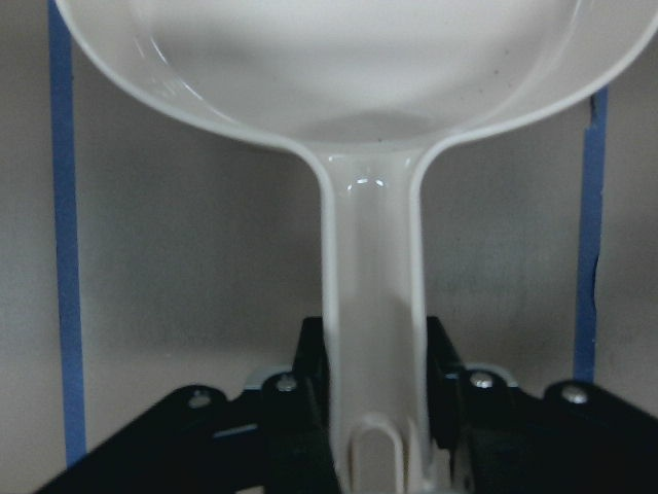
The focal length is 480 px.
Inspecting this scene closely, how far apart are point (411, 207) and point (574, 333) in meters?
0.121

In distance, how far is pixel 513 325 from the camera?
0.218 metres

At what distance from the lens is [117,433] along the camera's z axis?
0.095 m

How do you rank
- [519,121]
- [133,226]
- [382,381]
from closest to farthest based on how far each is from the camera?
[382,381] → [519,121] → [133,226]

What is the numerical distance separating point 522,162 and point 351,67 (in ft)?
0.296

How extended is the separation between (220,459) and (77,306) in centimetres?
15.1

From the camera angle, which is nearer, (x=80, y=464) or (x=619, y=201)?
(x=80, y=464)

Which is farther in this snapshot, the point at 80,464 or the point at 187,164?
the point at 187,164

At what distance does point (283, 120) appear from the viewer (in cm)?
20.3

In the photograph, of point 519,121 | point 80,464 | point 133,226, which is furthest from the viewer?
point 133,226

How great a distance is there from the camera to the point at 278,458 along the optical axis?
8.3 centimetres

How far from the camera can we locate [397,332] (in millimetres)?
151

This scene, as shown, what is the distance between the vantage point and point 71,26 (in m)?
0.160

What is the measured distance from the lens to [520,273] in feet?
0.719

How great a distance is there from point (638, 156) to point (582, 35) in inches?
2.77

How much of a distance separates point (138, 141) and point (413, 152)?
13.4 centimetres

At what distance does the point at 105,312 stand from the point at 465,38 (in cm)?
19.9

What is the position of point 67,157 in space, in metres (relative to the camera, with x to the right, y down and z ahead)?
(-0.122, -0.040, 0.217)

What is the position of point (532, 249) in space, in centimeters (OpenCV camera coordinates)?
(9.2, 0.2, 21.9)

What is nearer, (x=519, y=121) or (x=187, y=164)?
(x=519, y=121)

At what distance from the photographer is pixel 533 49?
0.197 m

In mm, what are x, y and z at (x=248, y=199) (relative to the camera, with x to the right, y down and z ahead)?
(-39, -21, 218)

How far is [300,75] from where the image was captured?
0.660 ft
